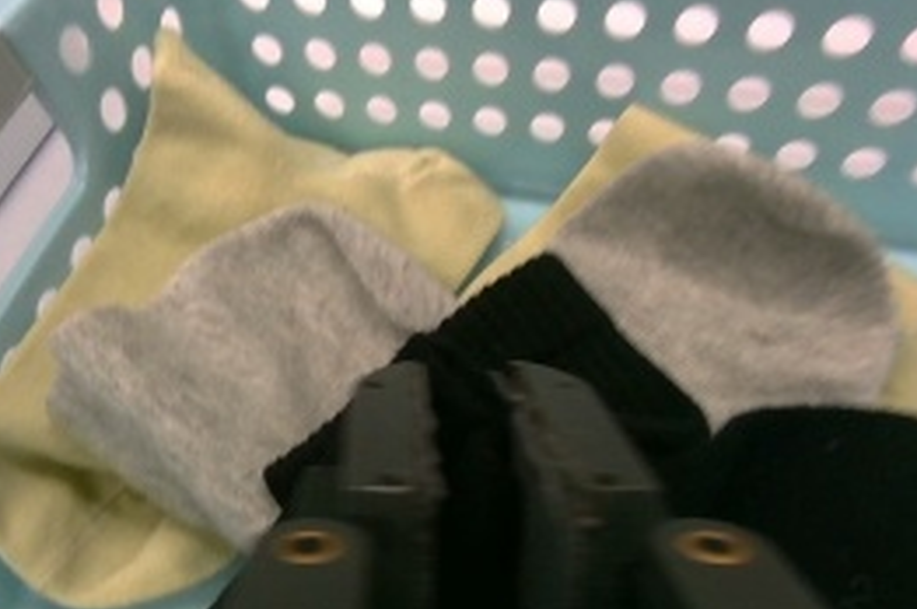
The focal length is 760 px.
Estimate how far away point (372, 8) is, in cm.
18.1
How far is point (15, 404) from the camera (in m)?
0.145
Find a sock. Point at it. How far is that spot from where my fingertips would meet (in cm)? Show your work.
Where the fingertips would meet: pixel (456, 422), depth: about 11.2 cm
Sock: pixel (204, 376), depth: about 13.0 cm
Forward = object depth - fingertip depth = 13.0 - 11.2 = 1.8 cm
Right of the fingertips: about -4.2 cm
Down from the fingertips: about -0.7 cm
Total distance = sqrt(forward^2 + right^2 + down^2) = sqrt(1.8^2 + (-4.2)^2 + (-0.7)^2) = 4.6 cm
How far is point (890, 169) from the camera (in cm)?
17.6
